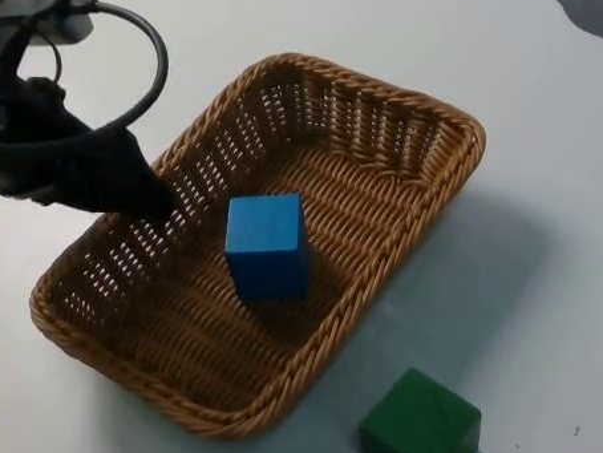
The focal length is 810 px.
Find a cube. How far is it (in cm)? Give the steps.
Pixel: (266, 243)
Edges: (263, 196), (269, 299)
Size in the image = sqrt((269 - 263)**2 + (299 - 196)**2) = 103 px
Actual size ~ 7.1 cm
Distance from the camera = focal length * actual size / size in the image = 810 * 7.1 / 103 = 55.8 cm
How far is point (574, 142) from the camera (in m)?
0.622
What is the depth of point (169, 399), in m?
0.473
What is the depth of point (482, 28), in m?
0.712
